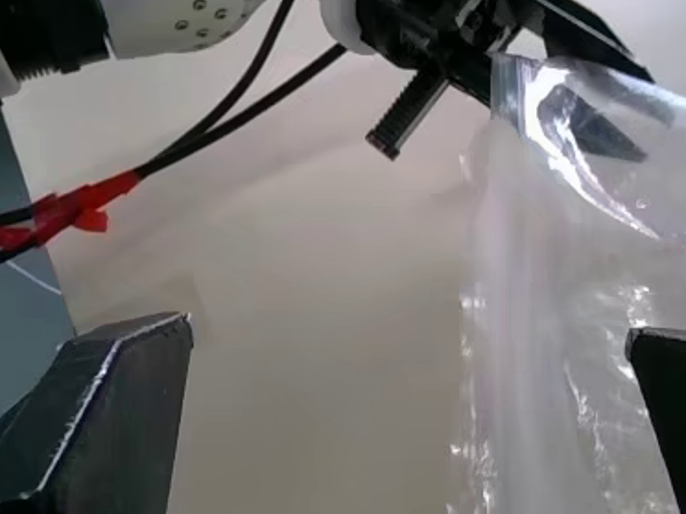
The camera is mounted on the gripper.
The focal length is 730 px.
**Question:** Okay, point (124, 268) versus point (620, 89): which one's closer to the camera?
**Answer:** point (620, 89)

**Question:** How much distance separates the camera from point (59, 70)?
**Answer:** 28.1 centimetres

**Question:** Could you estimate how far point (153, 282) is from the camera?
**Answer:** 29.3 centimetres

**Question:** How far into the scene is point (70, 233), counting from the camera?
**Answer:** 32.5 centimetres

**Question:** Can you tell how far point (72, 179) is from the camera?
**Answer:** 34.8 centimetres

